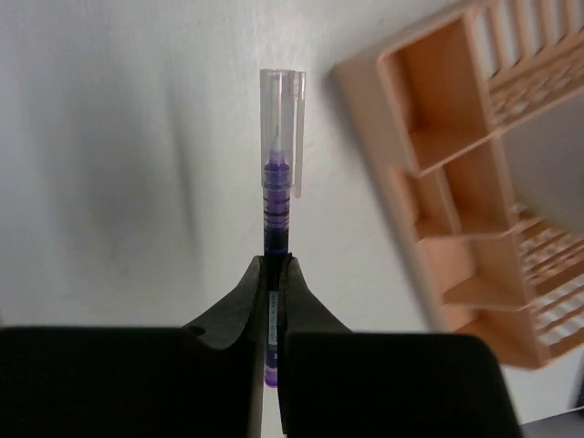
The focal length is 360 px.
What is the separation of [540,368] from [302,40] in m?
0.364

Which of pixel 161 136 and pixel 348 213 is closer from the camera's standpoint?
pixel 161 136

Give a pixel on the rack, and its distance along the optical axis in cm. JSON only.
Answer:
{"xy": [511, 342], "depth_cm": 36.3}

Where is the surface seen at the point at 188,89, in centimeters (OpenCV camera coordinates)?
(-8.0, -10.4, 27.4)

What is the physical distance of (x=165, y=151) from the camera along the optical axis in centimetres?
28.6

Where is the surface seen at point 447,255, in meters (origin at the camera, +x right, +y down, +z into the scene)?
(0.155, 0.031, 0.355)

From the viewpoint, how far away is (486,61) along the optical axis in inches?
12.51

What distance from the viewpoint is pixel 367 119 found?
10.66 inches

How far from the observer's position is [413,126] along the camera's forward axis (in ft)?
1.044

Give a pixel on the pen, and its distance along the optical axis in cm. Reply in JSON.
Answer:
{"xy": [276, 196], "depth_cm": 12.8}

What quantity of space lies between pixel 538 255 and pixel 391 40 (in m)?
0.259

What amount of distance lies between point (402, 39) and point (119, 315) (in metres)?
0.317

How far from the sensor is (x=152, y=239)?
30.6 cm

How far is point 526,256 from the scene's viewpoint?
360 millimetres

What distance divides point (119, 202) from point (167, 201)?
1.46 inches

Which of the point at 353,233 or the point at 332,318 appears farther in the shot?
the point at 353,233

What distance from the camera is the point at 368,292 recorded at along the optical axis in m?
0.374

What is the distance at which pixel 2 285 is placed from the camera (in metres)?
0.292

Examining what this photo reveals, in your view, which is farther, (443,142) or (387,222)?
(387,222)
